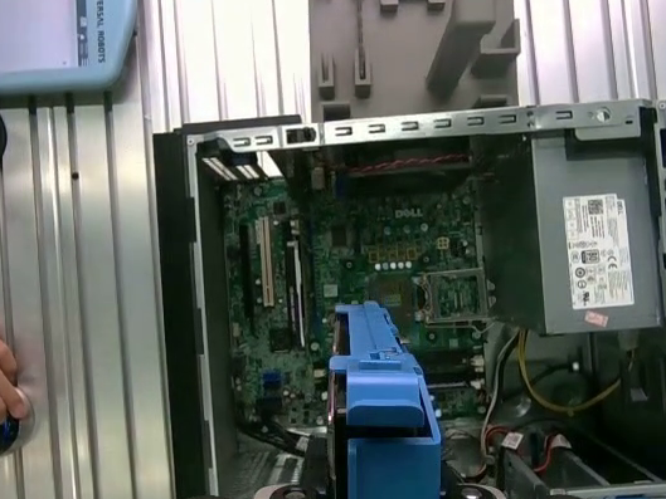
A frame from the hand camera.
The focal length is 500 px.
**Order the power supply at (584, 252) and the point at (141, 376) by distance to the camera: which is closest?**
The power supply at (584, 252)

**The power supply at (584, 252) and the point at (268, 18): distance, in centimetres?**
~38.9 cm

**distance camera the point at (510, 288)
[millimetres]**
~408 mm

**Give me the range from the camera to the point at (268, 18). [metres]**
~0.527 m

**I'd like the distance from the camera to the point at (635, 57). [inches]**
~20.1 in

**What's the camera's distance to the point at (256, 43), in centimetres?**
~52.6 cm

